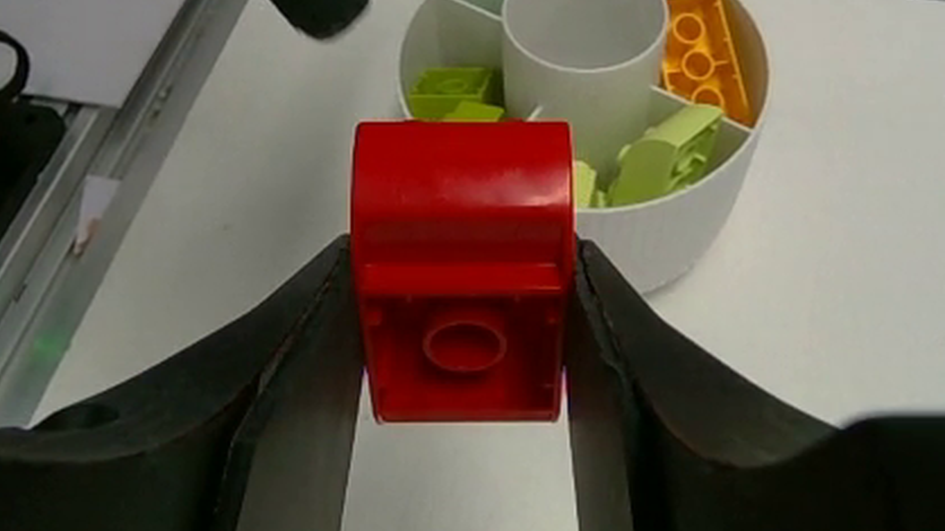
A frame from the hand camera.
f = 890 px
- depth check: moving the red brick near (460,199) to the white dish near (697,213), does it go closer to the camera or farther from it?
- Farther
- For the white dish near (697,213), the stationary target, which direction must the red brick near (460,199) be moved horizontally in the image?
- Right
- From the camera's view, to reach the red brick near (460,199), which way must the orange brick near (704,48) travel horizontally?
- Left
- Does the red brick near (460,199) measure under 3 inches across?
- Yes
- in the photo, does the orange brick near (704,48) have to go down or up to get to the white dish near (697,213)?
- Down
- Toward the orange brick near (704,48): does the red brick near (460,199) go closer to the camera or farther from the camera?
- Farther
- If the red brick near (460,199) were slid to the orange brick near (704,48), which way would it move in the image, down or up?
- Up
